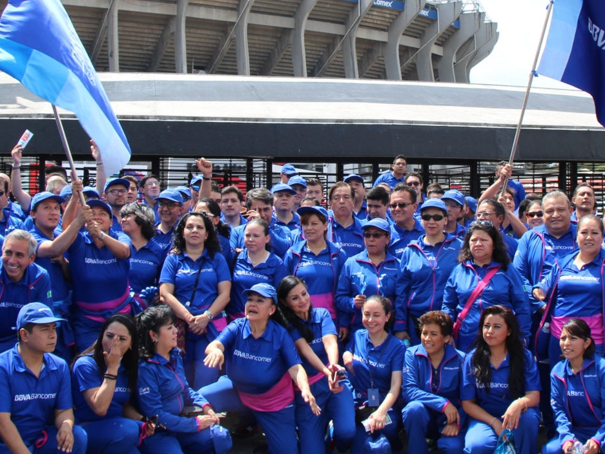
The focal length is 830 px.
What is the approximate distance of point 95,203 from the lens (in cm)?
636

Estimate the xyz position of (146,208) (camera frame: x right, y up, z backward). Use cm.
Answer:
(-131, 16, -700)

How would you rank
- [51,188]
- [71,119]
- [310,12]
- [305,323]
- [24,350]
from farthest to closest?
[310,12] → [71,119] → [51,188] → [305,323] → [24,350]

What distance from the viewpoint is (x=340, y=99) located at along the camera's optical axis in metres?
15.7

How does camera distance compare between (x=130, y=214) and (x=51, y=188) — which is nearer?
(x=130, y=214)

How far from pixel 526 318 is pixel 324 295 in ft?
5.21

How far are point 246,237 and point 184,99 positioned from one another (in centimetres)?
859

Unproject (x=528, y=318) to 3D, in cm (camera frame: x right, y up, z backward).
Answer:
(166, -66, -611)

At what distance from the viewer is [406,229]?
7122mm

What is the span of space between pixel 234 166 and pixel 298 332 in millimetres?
8030

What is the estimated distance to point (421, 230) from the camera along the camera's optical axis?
23.4 ft

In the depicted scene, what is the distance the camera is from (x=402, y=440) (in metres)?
6.10

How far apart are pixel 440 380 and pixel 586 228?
59.7 inches

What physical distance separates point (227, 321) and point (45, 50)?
2481 mm

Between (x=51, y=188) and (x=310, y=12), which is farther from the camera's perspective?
(x=310, y=12)

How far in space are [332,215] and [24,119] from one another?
6.71 m

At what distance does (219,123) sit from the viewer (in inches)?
526

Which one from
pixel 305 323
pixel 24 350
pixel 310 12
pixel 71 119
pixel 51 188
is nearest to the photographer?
pixel 24 350

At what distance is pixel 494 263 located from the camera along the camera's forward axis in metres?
6.10

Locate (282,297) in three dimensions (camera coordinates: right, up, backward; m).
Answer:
(-0.14, -0.51, -6.09)

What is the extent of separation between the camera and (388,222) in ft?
22.5

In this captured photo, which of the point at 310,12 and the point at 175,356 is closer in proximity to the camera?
the point at 175,356

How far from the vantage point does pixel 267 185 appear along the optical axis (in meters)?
14.0
